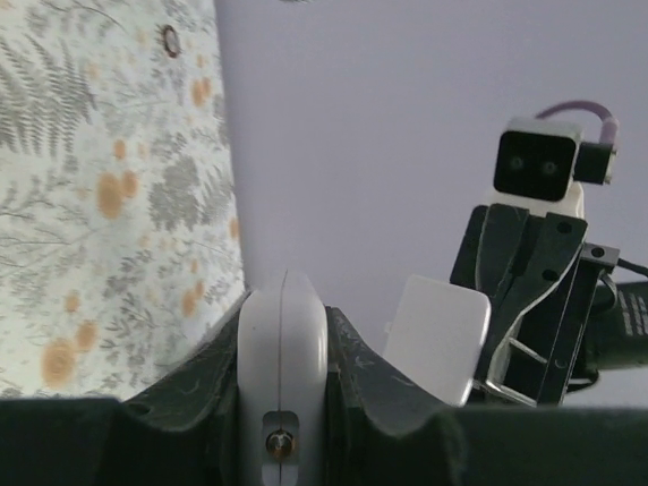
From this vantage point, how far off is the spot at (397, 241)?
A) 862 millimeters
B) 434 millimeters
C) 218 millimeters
A
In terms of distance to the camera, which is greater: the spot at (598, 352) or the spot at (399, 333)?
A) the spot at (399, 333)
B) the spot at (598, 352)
B
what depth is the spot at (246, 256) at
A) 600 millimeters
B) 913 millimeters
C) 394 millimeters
B
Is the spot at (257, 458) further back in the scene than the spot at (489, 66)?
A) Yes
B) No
B
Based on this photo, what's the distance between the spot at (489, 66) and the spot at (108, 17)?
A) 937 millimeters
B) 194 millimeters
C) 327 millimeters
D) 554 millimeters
D
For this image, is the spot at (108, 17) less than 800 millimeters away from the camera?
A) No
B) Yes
B
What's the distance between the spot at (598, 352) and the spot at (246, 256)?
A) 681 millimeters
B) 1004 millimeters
A
